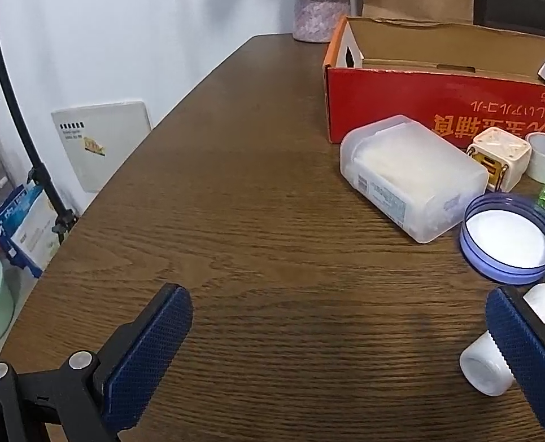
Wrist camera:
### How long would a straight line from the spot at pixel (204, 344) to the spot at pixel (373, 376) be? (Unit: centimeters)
8.5 cm.

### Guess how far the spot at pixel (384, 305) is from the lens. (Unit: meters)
0.172 m.

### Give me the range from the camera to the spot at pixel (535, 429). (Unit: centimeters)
10.2 cm.

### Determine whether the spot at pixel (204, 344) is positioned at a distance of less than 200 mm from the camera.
Yes.

